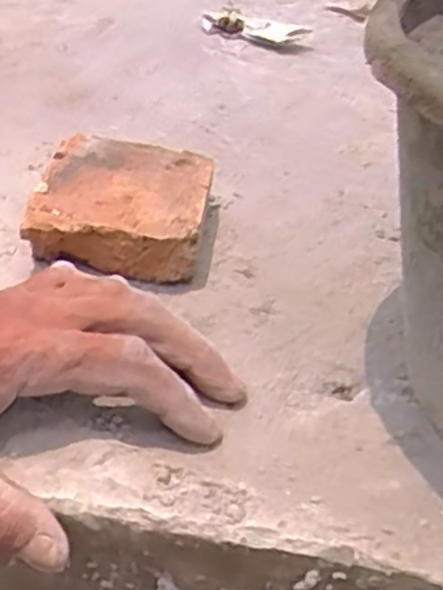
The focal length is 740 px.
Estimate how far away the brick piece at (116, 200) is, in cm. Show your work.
Endpoints: (30, 195), (202, 229)
Physical size: about 10.3 cm
Size in the image = sqrt((202 - 30)^2 + (229 - 195)^2) = 175 px
Distance from the camera = focal length * physical size / size in the image = 740 * 10.3 / 175 = 43.6 cm
